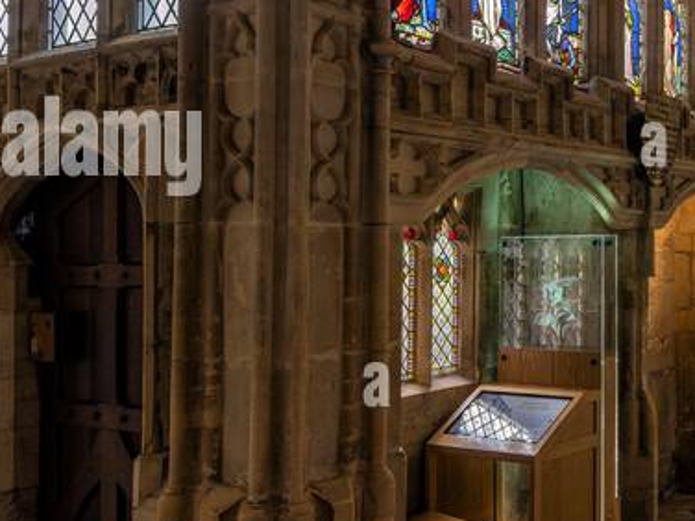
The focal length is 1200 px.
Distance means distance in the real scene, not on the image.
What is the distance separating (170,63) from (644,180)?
221 inches

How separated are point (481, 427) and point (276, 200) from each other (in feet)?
10.9

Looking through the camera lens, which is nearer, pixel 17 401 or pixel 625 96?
pixel 17 401

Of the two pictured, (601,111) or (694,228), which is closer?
(601,111)

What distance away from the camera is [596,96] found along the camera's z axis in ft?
35.3

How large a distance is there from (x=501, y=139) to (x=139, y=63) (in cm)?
289

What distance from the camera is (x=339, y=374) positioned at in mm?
7228

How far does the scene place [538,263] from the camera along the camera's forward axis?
1102cm

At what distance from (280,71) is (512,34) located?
11.8ft

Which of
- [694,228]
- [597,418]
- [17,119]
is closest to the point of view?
[17,119]

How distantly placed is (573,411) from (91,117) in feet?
13.6

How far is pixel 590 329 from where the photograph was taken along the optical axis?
1104cm

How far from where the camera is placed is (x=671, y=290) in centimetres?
1403

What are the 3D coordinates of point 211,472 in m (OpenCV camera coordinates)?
(-0.79, 1.22, 6.90)

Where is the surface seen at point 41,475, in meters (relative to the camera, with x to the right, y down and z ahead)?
(-2.32, 1.65, 8.91)

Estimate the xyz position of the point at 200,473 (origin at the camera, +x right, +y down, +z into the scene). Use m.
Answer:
(-0.85, 1.23, 6.89)

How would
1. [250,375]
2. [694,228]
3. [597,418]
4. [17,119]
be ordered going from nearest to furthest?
[250,375] → [17,119] → [597,418] → [694,228]

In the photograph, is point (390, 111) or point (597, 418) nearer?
point (390, 111)

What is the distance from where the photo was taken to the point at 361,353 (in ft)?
24.1

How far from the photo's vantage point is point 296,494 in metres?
6.88

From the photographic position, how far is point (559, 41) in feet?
34.9

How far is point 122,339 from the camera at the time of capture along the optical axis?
28.2 ft

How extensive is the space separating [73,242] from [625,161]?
5.08 meters
